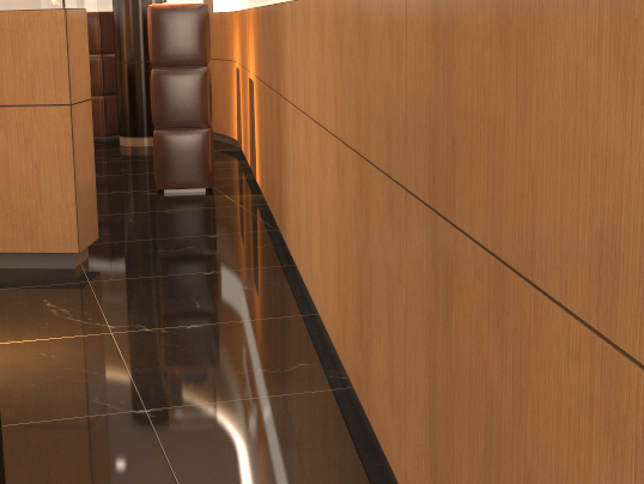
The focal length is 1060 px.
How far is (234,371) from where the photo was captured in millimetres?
4188

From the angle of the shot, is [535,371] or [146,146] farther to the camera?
[146,146]

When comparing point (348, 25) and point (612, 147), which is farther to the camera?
point (348, 25)

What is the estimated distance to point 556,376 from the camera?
1.65 m

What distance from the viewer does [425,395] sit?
8.42ft

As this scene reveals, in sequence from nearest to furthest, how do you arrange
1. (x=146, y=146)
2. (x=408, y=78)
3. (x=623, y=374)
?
1. (x=623, y=374)
2. (x=408, y=78)
3. (x=146, y=146)

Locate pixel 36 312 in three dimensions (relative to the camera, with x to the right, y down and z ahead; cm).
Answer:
(-138, 34, 506)

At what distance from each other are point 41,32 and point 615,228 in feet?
15.6

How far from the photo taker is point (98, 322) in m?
4.87

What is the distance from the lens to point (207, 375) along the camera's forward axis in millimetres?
4146

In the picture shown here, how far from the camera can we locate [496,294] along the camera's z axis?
1.95 metres

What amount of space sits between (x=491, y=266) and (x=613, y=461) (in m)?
0.59

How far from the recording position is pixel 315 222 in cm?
462

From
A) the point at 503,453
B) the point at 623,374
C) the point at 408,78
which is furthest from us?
the point at 408,78

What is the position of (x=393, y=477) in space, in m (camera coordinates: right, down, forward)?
(0.21, 0.71, 3.24)

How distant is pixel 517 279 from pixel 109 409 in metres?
2.31

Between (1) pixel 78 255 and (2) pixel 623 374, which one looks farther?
(1) pixel 78 255

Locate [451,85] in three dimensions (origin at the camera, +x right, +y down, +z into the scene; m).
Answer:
(0.26, -0.32, 2.20)

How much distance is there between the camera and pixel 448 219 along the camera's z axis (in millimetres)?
2298

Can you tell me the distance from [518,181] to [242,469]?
1.79m

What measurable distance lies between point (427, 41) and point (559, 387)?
1017mm

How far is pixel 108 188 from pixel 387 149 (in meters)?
6.20

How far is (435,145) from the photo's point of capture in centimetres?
237
